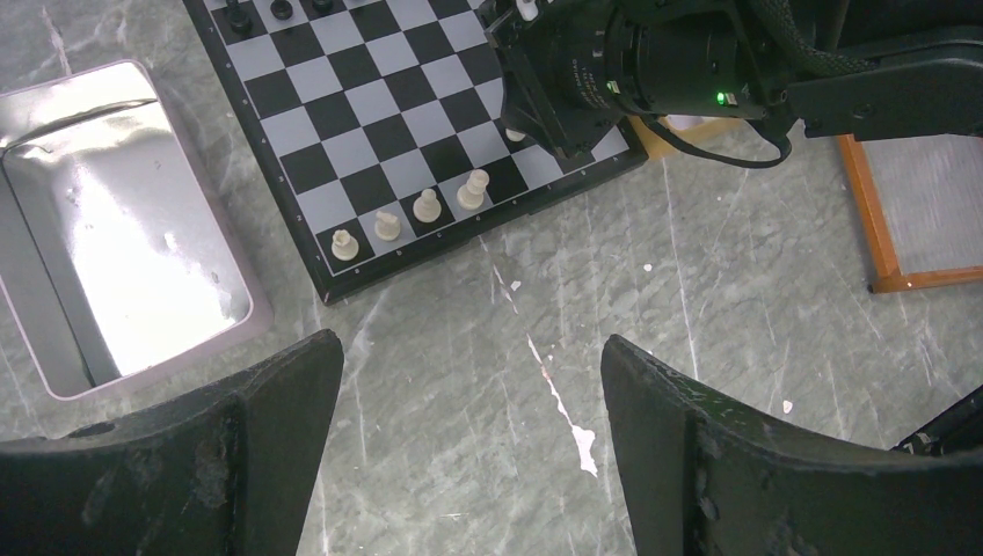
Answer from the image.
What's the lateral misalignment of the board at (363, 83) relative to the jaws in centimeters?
Should be 9.3 cm to the left.

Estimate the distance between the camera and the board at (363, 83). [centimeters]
It's about 38.0 cm away.

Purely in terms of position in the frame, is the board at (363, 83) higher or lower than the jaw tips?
In the frame, the board at (363, 83) appears higher than the jaw tips.

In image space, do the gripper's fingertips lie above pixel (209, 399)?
Yes.

